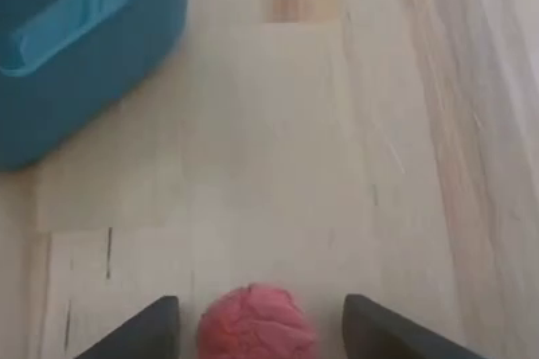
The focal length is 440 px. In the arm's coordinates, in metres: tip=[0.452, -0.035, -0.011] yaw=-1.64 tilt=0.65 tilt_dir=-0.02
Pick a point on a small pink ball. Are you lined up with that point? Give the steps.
Small pink ball: pixel (257, 354)
Going straight down, the gripper lands at: (269, 310)
Error right in the image ≈ -0.003 m
Error up in the image ≈ -0.011 m
Image right, in the arm's axes = (cos(yaw), sin(yaw)) = (cos(-1.64), sin(-1.64)) = (-0.069, -0.998)
Image up, in the arm's axes = (-sin(yaw), cos(yaw)) = (0.998, -0.069)
Move = error right * image right + error up * image up = -0.003 * (-0.069, -0.998) + (-0.011) * (0.998, -0.069) = (-0.011, 0.004) m
Goal = tip + move = (0.452, -0.035) + (-0.011, 0.004) = (0.441, -0.031) m
Length of the move = sqrt((-0.011)^2 + 0.004^2) = 0.012 m
Lined up (within 0.02 m)? 0.012 < 0.02, so yes
